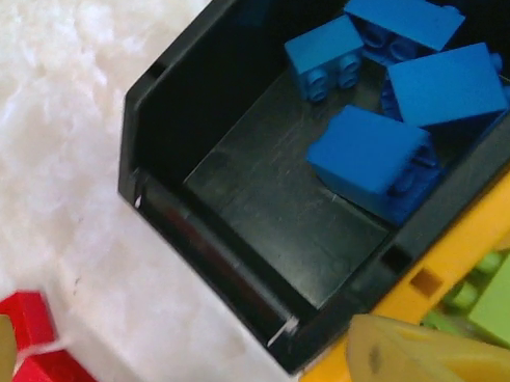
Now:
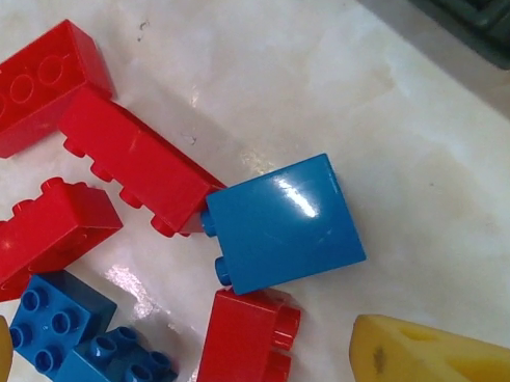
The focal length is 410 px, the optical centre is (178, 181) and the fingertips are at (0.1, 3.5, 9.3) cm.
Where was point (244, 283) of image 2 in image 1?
out of view
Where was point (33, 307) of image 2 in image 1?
out of view
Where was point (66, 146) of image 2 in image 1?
out of view
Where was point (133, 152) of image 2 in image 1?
out of view
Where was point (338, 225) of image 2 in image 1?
out of view
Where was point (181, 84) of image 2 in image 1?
[105, 332]
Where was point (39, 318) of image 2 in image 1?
out of view
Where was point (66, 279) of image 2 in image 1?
out of view
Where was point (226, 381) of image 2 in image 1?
out of view
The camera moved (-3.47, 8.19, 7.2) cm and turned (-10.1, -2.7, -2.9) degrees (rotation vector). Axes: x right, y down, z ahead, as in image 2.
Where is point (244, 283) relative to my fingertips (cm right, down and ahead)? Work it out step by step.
In image 1: out of view, so can't triangulate
Depth by eye ≈ 12.0 cm
Right of the camera = (x - centre x) · depth / focal length = (244 - 178) · 12.0 / 410 = 1.9 cm
Down from the camera = (y - centre y) · depth / focal length = (283 - 181) · 12.0 / 410 = 3.0 cm
Offset = (right, down, depth) - fingertips = (1.9, 3.0, 12.0) - (0.1, 3.5, 9.3) = (1.8, -0.5, 2.7) cm
Is that point where the fingertips would close? no
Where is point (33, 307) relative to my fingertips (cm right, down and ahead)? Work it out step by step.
In image 1: out of view, so can't triangulate
Depth by eye ≈ 15.9 cm
Right of the camera = (x - centre x) · depth / focal length = (33 - 178) · 15.9 / 410 = -5.6 cm
Down from the camera = (y - centre y) · depth / focal length = (307 - 181) · 15.9 / 410 = 4.9 cm
Offset = (right, down, depth) - fingertips = (-5.6, 4.9, 15.9) - (0.1, 3.5, 9.3) = (-5.7, 1.4, 6.6) cm
Is that point where the fingertips would close? no
